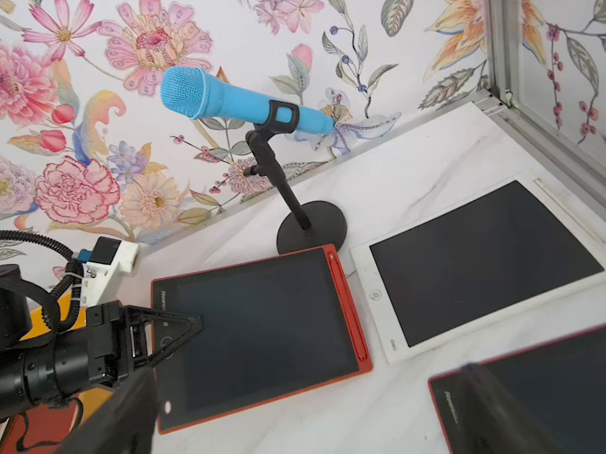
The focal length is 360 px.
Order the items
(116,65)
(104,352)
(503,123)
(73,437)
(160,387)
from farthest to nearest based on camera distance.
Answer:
(503,123)
(116,65)
(160,387)
(104,352)
(73,437)

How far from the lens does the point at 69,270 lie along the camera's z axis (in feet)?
1.259

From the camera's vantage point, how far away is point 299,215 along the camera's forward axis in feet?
1.698

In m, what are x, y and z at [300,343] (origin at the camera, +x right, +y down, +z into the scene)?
(-0.003, 0.121, 0.418)

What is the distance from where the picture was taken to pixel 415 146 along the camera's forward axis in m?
0.591

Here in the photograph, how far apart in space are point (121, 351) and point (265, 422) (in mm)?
175

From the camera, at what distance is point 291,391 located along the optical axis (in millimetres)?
395

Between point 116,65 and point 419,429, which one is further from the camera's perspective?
point 116,65

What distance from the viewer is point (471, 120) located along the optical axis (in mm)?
575

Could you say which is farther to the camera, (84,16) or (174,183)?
(174,183)

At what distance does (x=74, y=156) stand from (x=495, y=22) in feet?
2.336

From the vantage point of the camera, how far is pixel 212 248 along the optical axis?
64.3 centimetres

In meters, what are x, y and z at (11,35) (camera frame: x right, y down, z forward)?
(-0.397, -0.244, 0.464)

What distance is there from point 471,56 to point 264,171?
407 millimetres

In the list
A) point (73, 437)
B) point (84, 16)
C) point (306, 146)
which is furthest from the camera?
point (306, 146)

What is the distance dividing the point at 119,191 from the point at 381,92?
1.629 feet

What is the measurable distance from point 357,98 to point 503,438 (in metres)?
0.575

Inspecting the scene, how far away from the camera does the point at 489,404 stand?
0.087 m

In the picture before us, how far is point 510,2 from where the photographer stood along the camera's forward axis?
0.507 m

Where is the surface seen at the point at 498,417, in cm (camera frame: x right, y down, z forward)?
(4.4, 3.9, 8.4)

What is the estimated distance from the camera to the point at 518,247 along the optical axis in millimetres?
416

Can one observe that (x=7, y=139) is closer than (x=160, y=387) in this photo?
No

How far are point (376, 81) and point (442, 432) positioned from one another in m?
0.469
